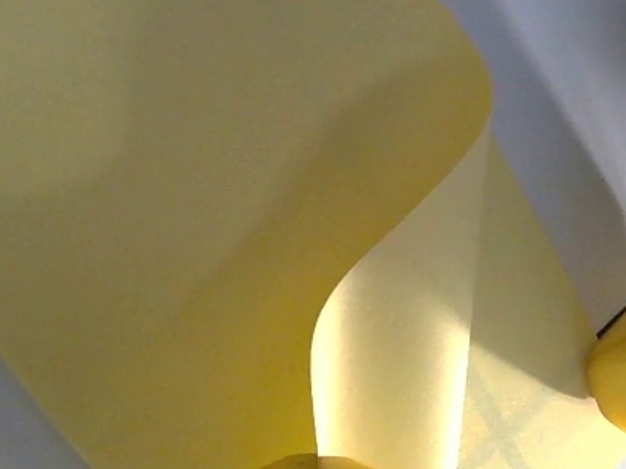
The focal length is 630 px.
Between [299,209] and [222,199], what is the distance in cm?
1.4

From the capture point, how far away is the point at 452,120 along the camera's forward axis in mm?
126

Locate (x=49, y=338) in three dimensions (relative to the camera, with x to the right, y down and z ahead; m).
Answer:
(-0.040, 0.016, 0.094)

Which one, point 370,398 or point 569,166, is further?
point 569,166

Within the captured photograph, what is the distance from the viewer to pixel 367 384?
3.92 inches

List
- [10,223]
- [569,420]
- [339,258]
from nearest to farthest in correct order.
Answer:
1. [10,223]
2. [339,258]
3. [569,420]

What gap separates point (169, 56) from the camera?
103 millimetres

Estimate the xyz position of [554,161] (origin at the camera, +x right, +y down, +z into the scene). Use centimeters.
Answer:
(5.2, -1.6, 13.7)

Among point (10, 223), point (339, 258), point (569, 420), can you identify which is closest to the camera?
point (10, 223)

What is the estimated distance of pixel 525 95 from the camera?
0.441 feet

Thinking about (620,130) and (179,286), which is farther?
(620,130)

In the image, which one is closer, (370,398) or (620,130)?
(370,398)

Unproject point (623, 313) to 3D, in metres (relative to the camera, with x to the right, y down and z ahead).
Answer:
(0.072, 0.018, 0.145)

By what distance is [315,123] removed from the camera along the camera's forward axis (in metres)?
0.114

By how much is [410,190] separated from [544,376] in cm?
5.2

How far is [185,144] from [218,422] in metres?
0.047

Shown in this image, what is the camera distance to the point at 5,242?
0.092m

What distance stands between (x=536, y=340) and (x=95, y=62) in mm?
102

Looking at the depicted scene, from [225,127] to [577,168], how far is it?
0.265 feet

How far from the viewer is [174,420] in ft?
0.332

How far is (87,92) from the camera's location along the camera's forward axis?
9.8 cm

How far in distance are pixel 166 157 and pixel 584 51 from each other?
97 millimetres

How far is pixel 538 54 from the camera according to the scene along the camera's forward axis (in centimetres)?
13.6
